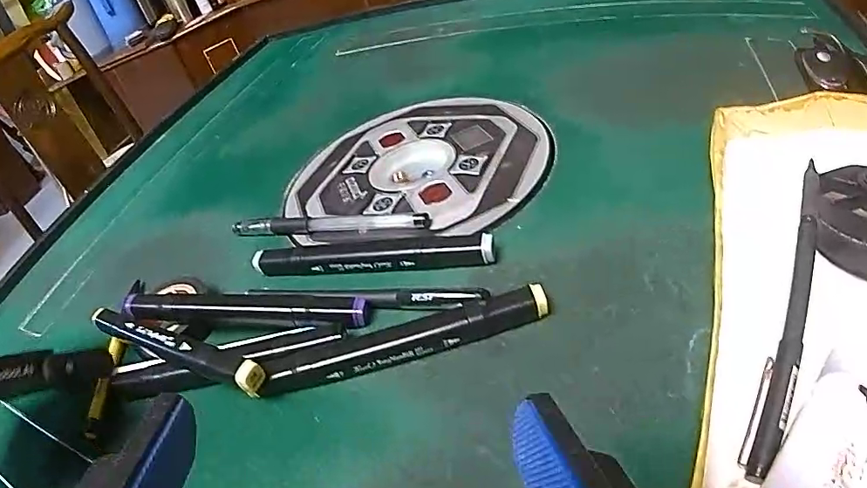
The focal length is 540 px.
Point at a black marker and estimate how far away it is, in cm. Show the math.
Location: (433, 333)
Endpoints: (266, 380), (548, 301)
Span in pixels = √((548 - 266)² + (380 - 301)²) = 293 px
True span ≈ 13.7 cm
Depth = focal length · true span / span in pixels = 540 · 13.7 / 293 = 25.2 cm
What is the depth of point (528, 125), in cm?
36.0
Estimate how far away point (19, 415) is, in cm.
31.5
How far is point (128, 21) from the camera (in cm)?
165.7
